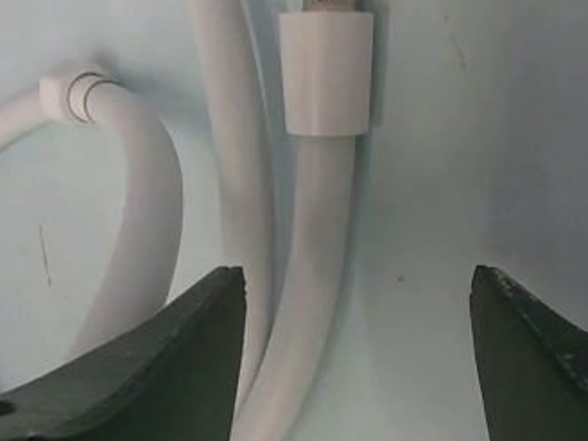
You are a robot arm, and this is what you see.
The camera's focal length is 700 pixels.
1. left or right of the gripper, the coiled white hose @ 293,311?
left
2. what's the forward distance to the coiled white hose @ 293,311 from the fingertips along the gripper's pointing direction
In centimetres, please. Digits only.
1.4
